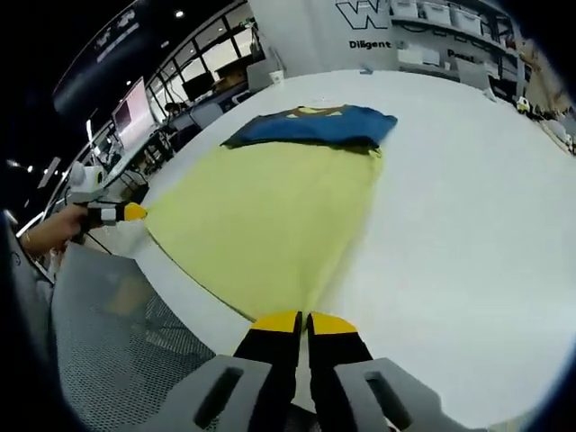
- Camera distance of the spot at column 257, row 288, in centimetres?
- About 16.2 centimetres
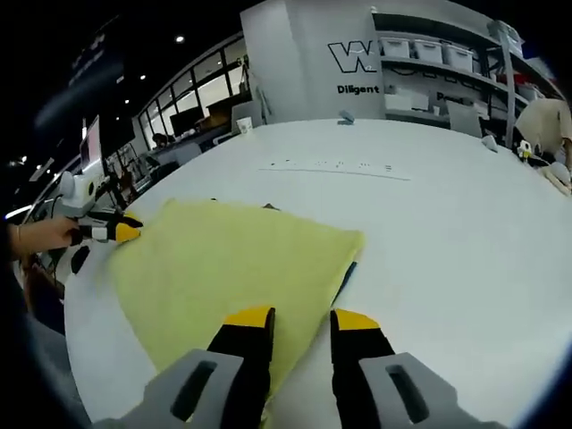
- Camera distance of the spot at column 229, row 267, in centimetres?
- About 17.3 centimetres
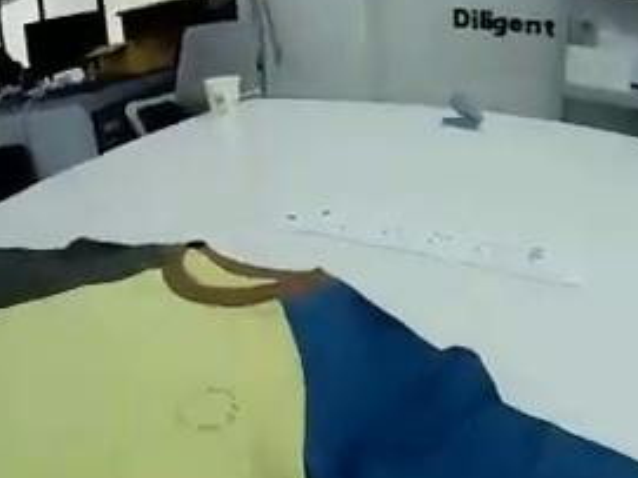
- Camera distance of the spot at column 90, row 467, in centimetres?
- About 21.8 centimetres
